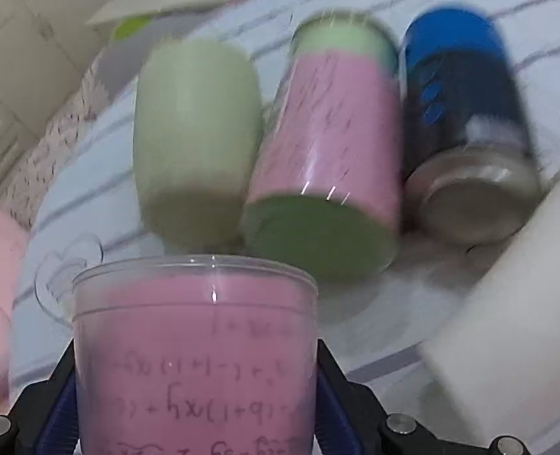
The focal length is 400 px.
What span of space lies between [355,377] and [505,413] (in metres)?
0.075

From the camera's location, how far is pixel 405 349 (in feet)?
0.522

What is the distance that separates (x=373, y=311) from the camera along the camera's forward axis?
173 millimetres

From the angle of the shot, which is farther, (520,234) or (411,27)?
(411,27)

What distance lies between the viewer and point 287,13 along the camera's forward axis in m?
0.336

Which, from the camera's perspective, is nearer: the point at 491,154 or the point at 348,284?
the point at 491,154

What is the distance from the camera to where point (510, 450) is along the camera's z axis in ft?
0.232

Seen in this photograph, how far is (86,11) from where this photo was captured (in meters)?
1.592

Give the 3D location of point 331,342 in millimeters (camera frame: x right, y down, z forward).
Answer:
(23, 49, 171)

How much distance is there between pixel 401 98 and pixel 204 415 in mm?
168

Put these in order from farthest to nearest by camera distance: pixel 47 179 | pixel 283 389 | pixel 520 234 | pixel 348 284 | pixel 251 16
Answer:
pixel 47 179 → pixel 251 16 → pixel 348 284 → pixel 520 234 → pixel 283 389

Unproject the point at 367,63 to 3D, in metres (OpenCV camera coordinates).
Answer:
(0.044, -0.077, 0.179)

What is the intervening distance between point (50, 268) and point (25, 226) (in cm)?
96.1

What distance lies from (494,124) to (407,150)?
4.0 centimetres

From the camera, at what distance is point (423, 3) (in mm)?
287

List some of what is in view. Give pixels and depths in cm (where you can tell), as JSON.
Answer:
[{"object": "pale green cup", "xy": [196, 143], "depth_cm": 18.3}, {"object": "blue can", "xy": [465, 111], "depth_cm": 14.3}, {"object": "white cup", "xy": [557, 301]}]

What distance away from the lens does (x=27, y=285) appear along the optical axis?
248mm

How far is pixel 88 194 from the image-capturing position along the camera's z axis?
0.278 m
